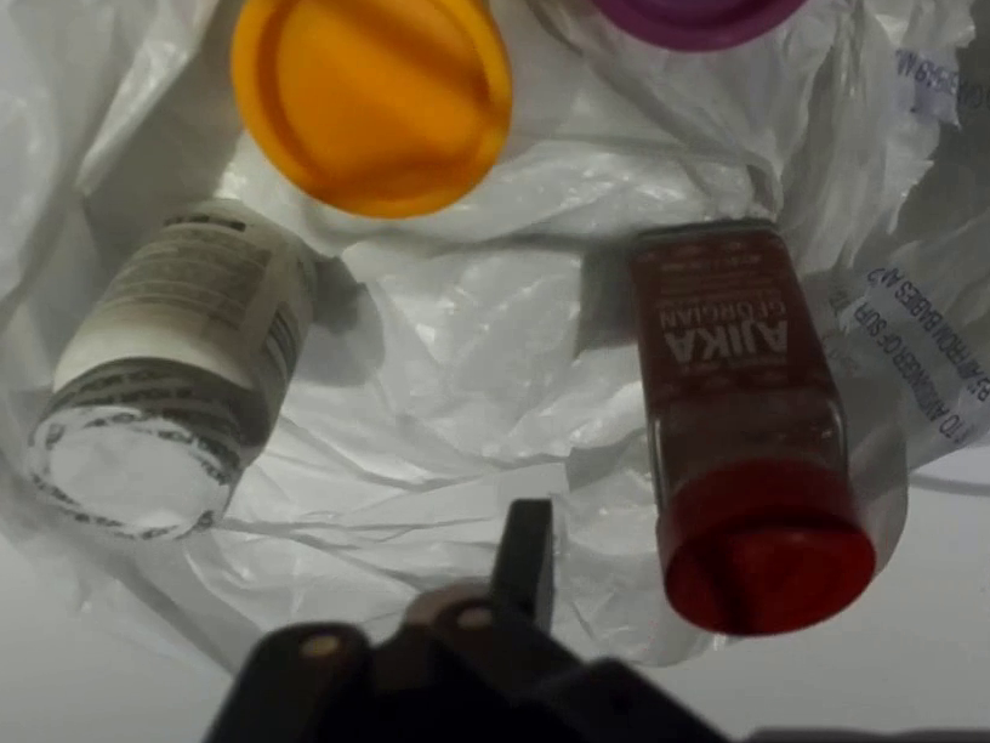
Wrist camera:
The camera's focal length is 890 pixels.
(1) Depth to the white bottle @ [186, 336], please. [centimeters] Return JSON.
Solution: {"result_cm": 19.0}
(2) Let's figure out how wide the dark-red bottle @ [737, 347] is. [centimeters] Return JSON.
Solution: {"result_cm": 4.3}
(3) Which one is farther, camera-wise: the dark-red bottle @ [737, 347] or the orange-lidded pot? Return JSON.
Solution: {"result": "dark-red bottle"}
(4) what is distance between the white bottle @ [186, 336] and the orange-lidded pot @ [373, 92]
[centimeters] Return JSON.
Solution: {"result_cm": 6.8}
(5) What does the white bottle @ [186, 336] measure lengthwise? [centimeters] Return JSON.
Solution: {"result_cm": 8.6}
